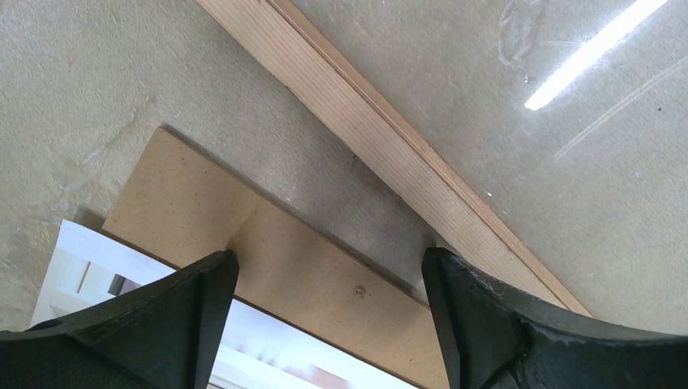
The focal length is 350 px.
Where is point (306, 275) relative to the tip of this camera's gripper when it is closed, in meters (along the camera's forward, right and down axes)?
(0.005, -0.011, 0.009)

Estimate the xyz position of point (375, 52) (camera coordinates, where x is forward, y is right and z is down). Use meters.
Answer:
(0.124, 0.009, -0.052)

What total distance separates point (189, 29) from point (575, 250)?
0.581 feet

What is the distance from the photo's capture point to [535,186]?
140 millimetres

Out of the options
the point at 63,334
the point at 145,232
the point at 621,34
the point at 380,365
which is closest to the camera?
the point at 63,334

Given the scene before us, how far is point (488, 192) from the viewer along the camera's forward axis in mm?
141

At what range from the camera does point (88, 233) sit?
14.6cm

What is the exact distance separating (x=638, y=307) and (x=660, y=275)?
0.058 ft

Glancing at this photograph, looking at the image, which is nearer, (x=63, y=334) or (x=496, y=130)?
(x=63, y=334)

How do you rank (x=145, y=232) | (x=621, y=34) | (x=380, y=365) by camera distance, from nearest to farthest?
(x=621, y=34) → (x=145, y=232) → (x=380, y=365)

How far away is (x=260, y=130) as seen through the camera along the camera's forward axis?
13.5 cm

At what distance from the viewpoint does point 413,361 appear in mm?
169

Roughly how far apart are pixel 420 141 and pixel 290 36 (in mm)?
59

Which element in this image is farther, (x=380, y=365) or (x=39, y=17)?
(x=380, y=365)

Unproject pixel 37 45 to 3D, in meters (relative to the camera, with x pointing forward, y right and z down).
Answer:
(0.126, -0.114, -0.056)

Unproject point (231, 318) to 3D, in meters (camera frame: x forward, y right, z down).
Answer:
(0.162, -0.055, 0.056)

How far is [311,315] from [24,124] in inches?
5.57

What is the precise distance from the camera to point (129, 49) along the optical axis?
0.413ft

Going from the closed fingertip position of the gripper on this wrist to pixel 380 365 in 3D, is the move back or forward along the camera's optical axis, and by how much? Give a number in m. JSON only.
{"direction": "forward", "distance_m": 0.023}

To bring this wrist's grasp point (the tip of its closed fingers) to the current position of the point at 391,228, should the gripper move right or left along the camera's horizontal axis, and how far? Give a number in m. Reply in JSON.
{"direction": "right", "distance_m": 0.026}

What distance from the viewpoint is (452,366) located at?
12.1 cm

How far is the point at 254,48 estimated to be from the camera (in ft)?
0.395

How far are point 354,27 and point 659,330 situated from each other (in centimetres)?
19.3

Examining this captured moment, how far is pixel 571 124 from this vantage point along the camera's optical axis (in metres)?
0.130

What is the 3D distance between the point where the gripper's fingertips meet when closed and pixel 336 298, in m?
0.023

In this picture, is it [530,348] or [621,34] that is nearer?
[530,348]

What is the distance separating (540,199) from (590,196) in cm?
2.0
